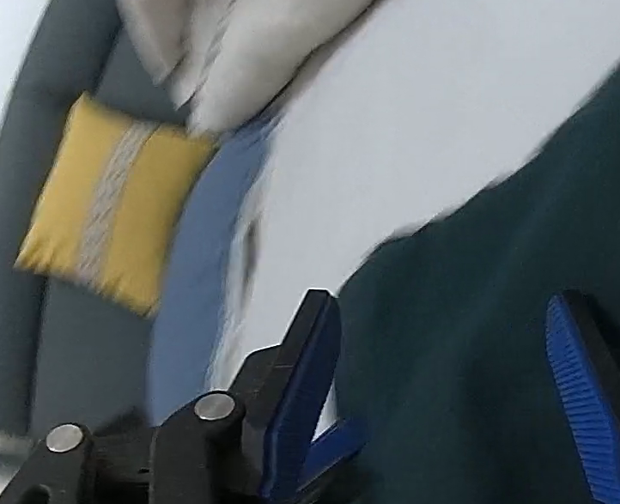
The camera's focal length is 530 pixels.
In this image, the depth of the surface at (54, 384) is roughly 1.323 m.
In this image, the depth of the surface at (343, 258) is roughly 0.452 m.
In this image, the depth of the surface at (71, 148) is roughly 1.268 m.
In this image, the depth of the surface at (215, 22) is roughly 0.637 m.
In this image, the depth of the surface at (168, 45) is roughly 0.694 m.
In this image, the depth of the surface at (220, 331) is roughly 0.928 m.
